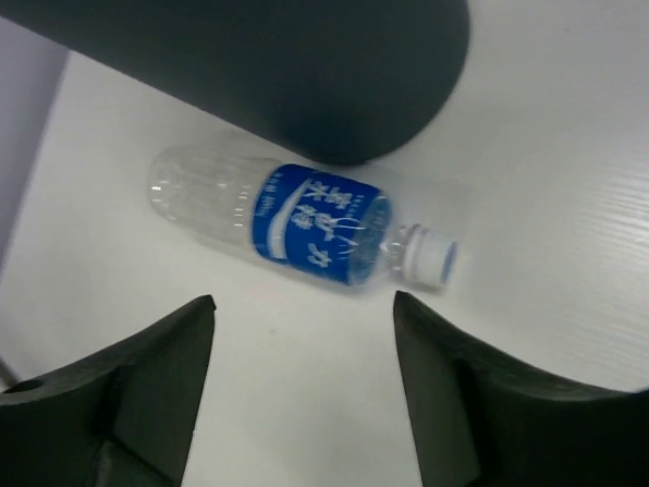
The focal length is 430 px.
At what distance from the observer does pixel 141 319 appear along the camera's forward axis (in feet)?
1.26

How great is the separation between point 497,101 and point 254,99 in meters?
0.15

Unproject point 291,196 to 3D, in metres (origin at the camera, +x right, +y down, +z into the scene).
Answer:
(-0.019, -0.027, 0.249)

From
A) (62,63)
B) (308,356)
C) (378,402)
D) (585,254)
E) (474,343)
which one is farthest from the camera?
(62,63)

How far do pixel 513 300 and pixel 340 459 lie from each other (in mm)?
145

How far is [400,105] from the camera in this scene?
0.797 feet

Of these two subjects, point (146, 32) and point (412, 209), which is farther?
point (412, 209)

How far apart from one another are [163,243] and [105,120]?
0.19 m

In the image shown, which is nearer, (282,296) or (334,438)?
(334,438)

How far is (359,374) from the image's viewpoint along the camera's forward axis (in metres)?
0.27

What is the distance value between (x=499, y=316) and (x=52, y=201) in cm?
49.7

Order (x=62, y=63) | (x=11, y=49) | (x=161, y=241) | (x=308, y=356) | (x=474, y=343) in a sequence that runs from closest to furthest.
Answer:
(x=474, y=343), (x=308, y=356), (x=161, y=241), (x=11, y=49), (x=62, y=63)

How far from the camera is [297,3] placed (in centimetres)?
15.4

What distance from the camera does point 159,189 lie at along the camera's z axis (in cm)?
29.8

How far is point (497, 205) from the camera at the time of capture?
249 mm

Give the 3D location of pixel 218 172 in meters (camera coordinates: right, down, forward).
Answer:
(-0.070, -0.047, 0.283)

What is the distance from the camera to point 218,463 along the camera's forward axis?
0.32 m

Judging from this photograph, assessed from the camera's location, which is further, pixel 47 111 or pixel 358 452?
pixel 47 111

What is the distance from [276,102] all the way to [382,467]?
0.707 ft

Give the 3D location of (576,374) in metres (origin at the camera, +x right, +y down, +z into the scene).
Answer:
(0.127, 0.066, 0.216)

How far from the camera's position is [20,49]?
1.720ft

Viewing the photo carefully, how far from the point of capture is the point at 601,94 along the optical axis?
9.13 inches

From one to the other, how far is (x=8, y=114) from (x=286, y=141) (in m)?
0.48
